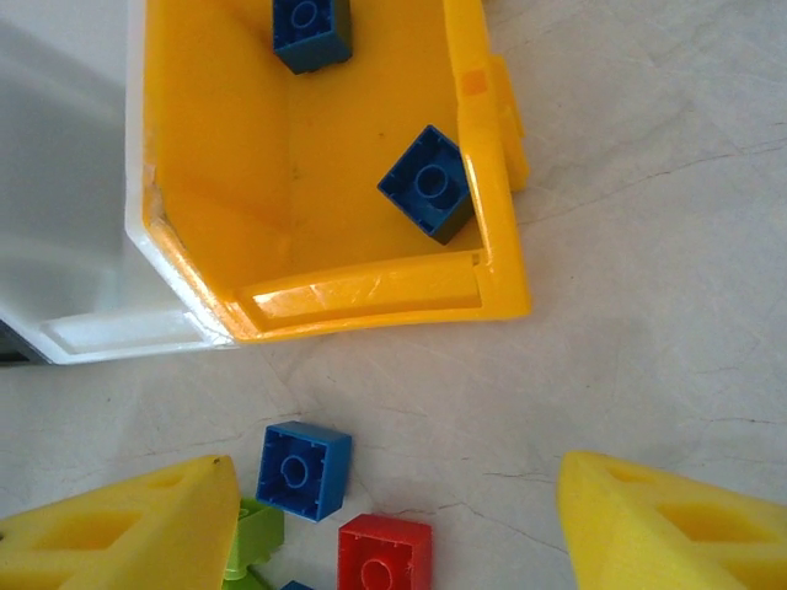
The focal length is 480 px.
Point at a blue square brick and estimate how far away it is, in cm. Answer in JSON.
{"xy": [303, 467], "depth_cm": 20.6}
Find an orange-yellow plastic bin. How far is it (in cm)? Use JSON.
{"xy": [492, 221], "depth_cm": 13.6}
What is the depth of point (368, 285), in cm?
17.0
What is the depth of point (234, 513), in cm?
9.2
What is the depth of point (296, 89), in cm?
23.9
